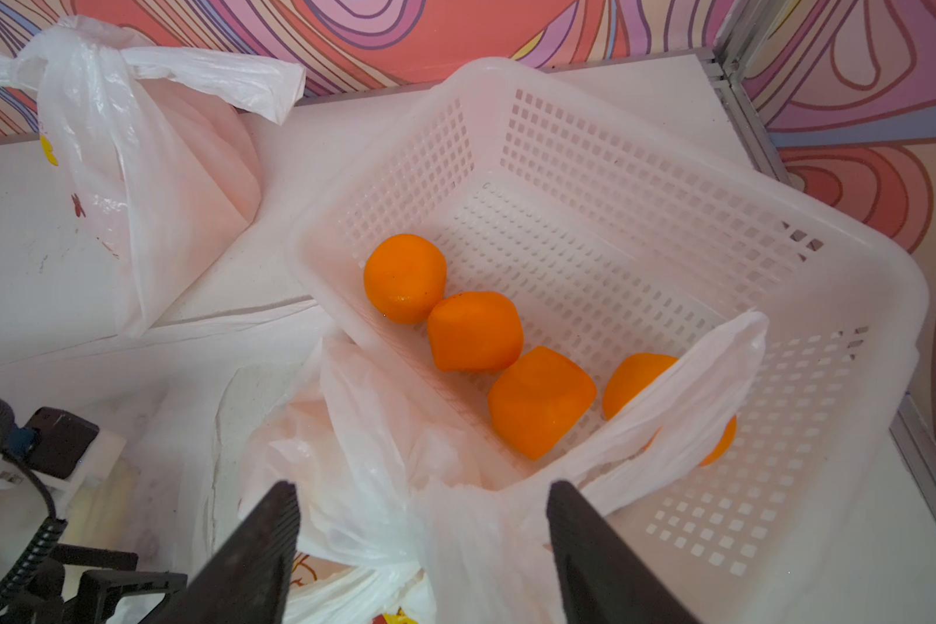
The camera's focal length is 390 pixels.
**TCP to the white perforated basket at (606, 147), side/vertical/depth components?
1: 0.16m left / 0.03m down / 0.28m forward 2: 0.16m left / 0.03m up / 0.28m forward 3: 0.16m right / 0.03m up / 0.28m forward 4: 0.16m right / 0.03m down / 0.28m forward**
3: 0.16m right / 0.03m up / 0.28m forward

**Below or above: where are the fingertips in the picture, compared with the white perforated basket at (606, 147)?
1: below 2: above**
1: below

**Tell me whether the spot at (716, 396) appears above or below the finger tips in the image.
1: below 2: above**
2: above

